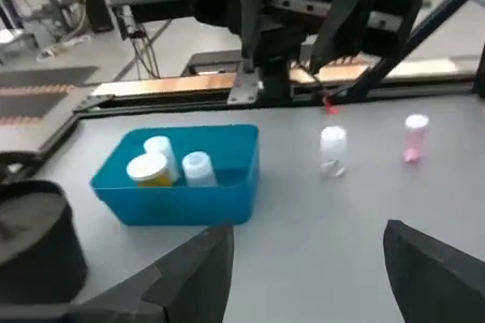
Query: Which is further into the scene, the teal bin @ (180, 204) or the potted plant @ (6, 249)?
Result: the teal bin
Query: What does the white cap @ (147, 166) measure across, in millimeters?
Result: 47 millimeters
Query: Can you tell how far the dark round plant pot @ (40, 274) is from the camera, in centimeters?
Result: 30.1 centimeters
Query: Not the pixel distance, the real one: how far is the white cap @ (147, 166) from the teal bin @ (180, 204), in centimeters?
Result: 6.1 centimeters
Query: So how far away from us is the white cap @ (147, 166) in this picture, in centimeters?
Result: 40.2 centimeters
